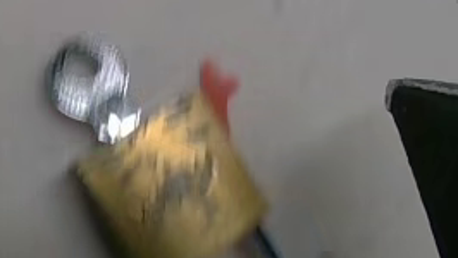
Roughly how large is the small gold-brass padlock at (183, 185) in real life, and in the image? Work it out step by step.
True size ≈ 2.3 cm
Edges: (110, 229), (237, 153)
Size in the image = √((237 - 110)² + (229 - 153)²) = 148 px
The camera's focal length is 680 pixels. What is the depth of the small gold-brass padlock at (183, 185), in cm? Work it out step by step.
Distance = focal length × true size / size in the image = 680 × 2.3 / 148 = 10.6 cm
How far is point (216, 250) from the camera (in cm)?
10.1
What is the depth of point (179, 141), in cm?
10.4
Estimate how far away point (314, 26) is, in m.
0.127
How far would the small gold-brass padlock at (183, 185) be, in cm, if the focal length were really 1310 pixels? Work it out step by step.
Distance = focal length × true size / size in the image = 1310 × 2.3 / 148 = 20.4 cm
